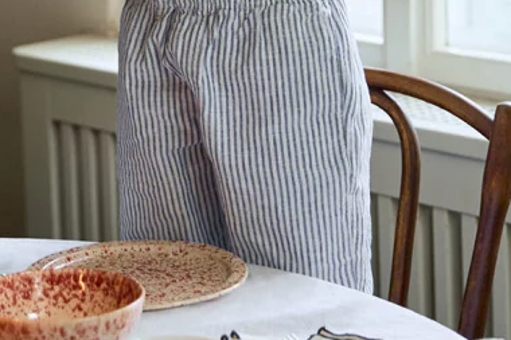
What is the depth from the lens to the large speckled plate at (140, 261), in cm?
144.4
